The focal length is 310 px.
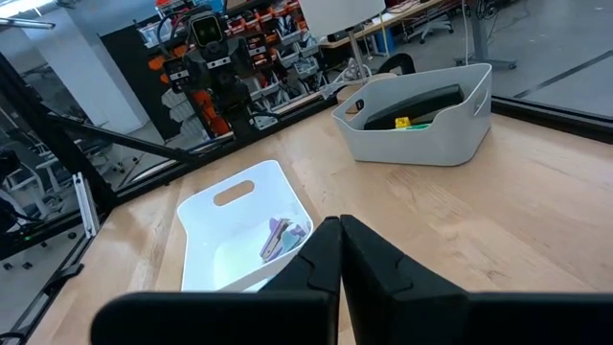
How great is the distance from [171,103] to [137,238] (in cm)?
242.1

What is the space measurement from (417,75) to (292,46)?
6.383ft

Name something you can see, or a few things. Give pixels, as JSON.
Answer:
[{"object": "tiny yellow block", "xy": [402, 122]}]

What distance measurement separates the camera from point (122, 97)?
4.39 metres

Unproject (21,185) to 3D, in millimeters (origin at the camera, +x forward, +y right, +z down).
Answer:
(3141, -2941, 112)

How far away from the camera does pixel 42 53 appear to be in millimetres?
4057

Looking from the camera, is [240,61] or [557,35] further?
[557,35]

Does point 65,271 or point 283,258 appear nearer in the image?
point 283,258

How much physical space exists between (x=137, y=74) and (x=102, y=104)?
0.82 m

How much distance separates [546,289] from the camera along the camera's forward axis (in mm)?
224

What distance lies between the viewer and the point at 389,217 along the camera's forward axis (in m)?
0.35

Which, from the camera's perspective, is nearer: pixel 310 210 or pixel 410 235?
pixel 410 235

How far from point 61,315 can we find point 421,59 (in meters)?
4.00

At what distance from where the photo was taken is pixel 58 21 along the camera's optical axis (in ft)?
13.12

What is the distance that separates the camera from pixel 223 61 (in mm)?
540

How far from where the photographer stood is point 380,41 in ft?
14.34

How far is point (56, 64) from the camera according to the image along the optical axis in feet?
13.54

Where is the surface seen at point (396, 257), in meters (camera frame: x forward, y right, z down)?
(0.072, 0.020, 0.019)
